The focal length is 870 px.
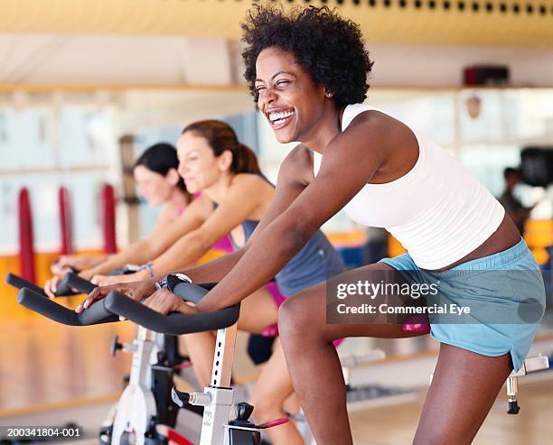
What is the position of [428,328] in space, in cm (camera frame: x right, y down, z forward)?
(39, 27, 221)

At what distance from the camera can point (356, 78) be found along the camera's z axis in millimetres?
2066

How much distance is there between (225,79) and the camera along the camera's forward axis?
5.29 m

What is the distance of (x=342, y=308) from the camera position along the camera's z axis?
6.75 feet

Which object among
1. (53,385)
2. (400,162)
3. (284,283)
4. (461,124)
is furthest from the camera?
(461,124)

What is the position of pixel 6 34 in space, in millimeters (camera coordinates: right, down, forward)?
(-1534, -1069, 4930)

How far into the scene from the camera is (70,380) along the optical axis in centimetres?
498

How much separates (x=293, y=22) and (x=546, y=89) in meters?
4.68

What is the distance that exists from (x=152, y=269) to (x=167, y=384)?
413 mm

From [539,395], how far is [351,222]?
1.60m

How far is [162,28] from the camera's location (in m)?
4.67

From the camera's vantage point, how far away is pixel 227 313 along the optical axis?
1699mm

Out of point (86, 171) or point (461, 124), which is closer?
point (86, 171)

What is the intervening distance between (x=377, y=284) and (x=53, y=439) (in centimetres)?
296

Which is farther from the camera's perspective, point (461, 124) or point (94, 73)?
point (461, 124)

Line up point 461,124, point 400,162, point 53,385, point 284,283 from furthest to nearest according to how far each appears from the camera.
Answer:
point 461,124
point 53,385
point 284,283
point 400,162

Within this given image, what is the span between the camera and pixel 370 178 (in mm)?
1813

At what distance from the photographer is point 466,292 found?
2.01 metres

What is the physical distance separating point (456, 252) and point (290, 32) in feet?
2.09

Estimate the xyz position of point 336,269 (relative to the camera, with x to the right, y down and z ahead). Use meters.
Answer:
(0.22, 0.17, 3.23)

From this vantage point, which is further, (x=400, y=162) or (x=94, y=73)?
(x=94, y=73)

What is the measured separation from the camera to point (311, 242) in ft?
10.5

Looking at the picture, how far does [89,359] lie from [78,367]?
4.2 inches
